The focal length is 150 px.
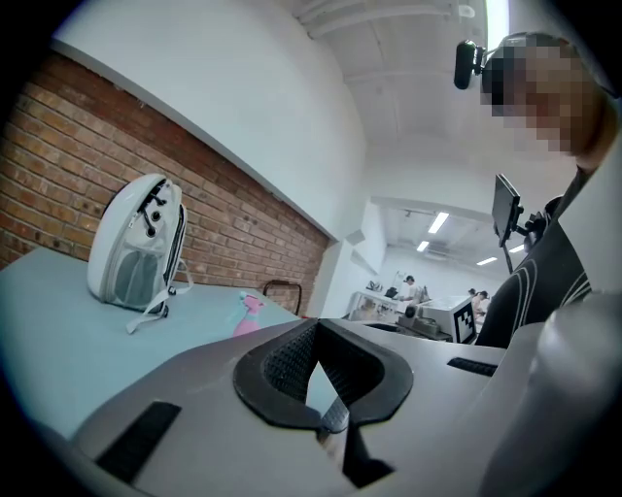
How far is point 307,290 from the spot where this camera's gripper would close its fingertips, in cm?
161.0

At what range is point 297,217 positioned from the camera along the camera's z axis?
4.130 ft

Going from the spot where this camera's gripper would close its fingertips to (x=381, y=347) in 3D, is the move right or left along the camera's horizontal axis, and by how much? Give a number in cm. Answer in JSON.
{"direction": "right", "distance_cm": 2.8}

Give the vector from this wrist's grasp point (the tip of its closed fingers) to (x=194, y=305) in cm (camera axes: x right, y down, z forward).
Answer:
(-48.0, 17.7, 35.9)

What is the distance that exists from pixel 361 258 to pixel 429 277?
4.07 m

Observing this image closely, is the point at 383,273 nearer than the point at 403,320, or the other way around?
the point at 403,320

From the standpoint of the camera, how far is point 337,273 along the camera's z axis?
1.79 m

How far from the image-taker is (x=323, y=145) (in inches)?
43.73

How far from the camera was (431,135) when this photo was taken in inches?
58.11

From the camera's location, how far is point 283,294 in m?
1.28

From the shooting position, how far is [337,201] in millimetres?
1510

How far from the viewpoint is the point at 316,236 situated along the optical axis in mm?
1570

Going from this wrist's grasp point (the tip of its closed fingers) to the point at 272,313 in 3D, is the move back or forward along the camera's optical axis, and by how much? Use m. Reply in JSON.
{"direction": "forward", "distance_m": 0.614}

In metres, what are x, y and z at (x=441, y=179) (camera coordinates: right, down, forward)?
(1.554, -0.836, 1.351)

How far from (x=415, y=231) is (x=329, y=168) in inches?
171.87

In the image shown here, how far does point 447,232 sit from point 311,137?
4888 millimetres

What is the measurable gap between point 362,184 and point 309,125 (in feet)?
3.90

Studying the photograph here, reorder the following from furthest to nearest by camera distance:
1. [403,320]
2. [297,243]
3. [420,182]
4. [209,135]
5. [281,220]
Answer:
1. [420,182]
2. [297,243]
3. [281,220]
4. [209,135]
5. [403,320]

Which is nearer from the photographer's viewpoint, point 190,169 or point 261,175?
point 190,169

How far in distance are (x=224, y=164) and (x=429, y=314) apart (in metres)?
0.97

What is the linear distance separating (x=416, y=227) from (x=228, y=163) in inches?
193.35

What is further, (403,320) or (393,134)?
(393,134)

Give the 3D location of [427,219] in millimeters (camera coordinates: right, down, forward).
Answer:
(3023, -745, 3317)

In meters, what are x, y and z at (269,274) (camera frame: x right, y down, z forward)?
(-0.345, 0.209, 1.116)

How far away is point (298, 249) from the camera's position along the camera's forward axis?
1.37 meters

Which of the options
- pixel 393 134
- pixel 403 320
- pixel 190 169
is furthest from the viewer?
pixel 393 134

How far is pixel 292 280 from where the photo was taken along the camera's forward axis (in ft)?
4.48
